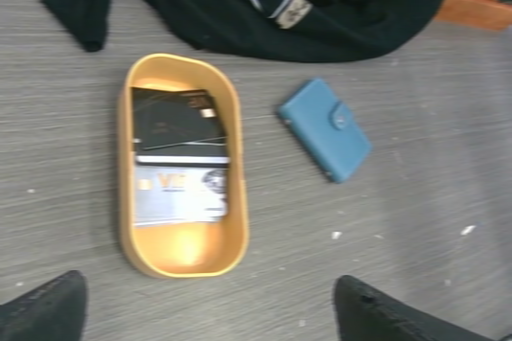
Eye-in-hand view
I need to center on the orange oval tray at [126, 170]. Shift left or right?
left
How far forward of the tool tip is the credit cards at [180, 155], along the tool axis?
195 millimeters
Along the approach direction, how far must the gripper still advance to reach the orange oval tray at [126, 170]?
162 millimeters
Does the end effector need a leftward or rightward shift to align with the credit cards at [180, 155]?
left
